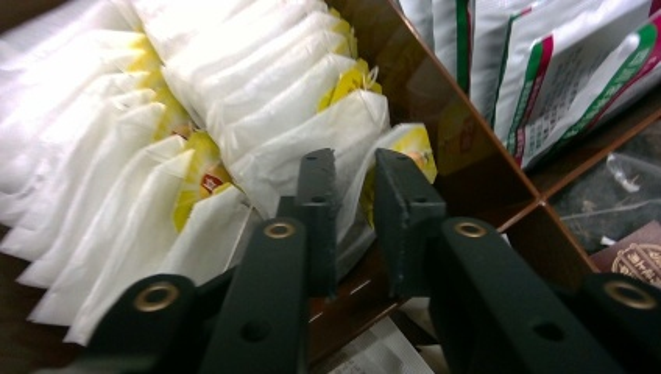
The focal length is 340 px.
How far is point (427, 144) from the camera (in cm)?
11.0
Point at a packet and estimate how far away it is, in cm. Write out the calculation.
Location: (145, 239)
Endpoints: (116, 238), (162, 262)
Size in pixels = sqrt((162 - 116)^2 + (262 - 238)^2) = 52 px
Actual size: about 1.3 cm
Distance from the camera = focal length * actual size / size in pixels = 340 * 1.3 / 52 = 8.5 cm
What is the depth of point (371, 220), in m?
0.099
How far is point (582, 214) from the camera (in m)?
0.099
